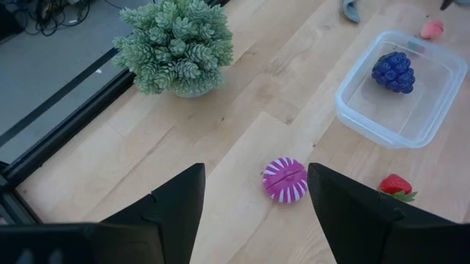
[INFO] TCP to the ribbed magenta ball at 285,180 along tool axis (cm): 14.4
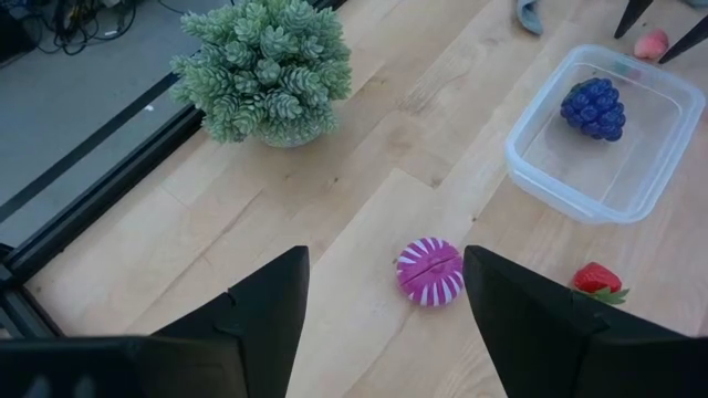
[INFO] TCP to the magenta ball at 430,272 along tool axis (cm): 14.4
